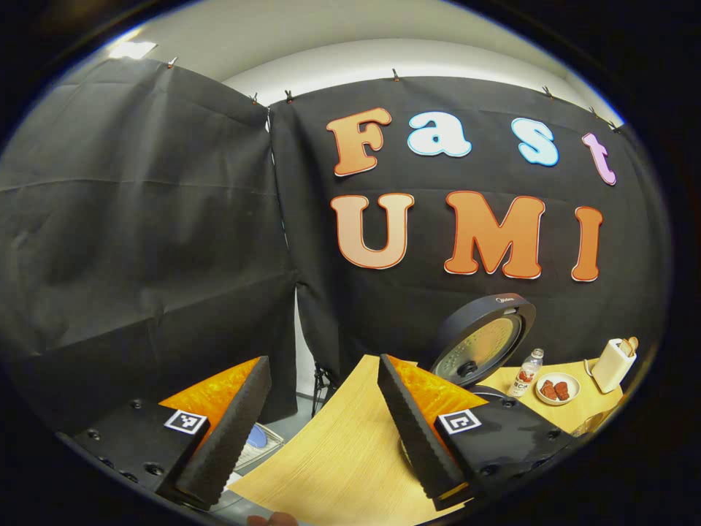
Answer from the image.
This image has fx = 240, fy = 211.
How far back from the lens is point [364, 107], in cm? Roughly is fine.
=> 77 cm
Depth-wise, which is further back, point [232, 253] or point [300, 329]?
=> Point [300, 329]
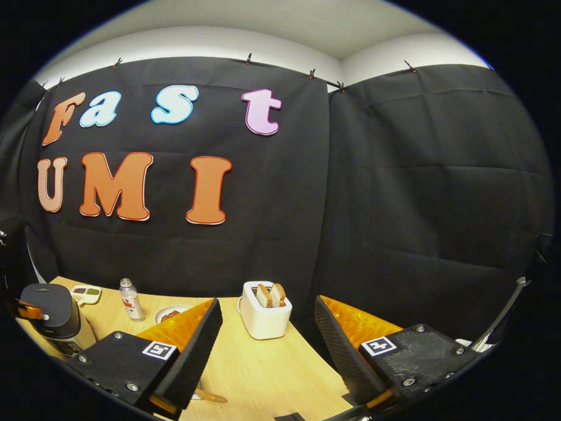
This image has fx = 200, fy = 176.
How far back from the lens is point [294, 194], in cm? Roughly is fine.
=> 93 cm
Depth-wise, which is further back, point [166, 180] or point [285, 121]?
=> Point [285, 121]
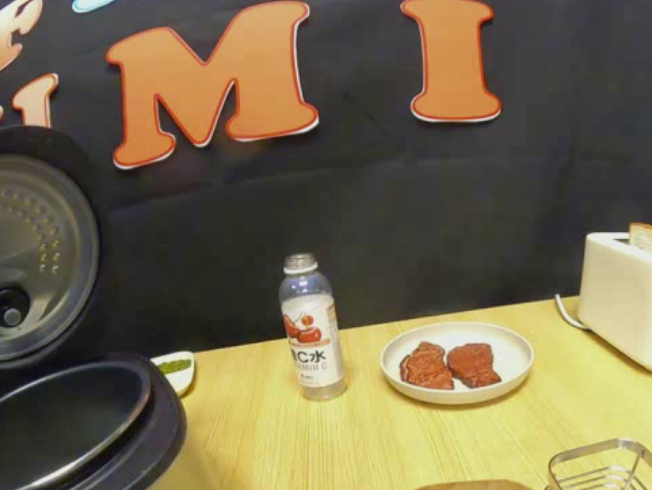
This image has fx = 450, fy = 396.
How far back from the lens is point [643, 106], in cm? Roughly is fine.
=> 73 cm
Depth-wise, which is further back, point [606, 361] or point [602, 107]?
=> Point [602, 107]
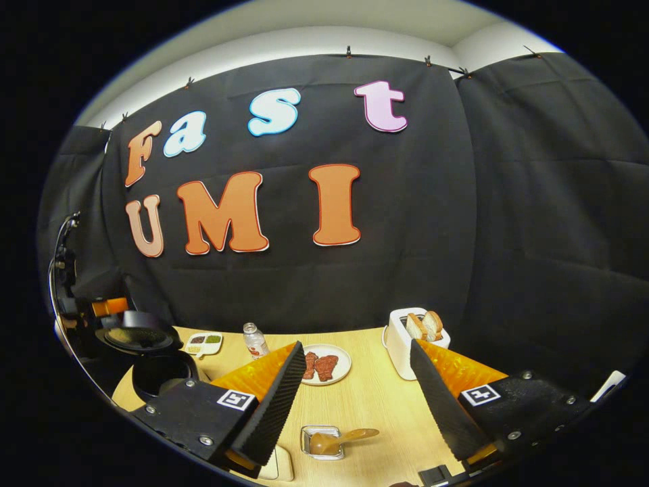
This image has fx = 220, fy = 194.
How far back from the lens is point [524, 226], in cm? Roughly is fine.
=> 48 cm
